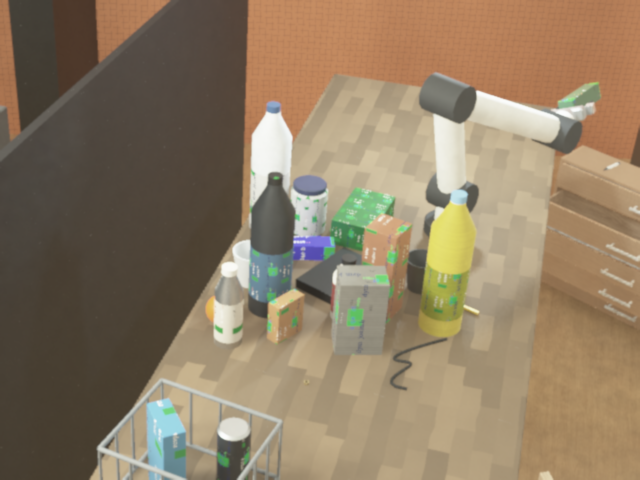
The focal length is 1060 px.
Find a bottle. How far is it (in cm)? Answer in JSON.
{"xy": [228, 309], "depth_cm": 201.8}
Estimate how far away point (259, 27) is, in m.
4.593
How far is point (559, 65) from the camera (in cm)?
474.5
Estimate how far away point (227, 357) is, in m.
2.048
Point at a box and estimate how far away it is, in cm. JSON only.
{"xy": [359, 216], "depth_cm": 241.2}
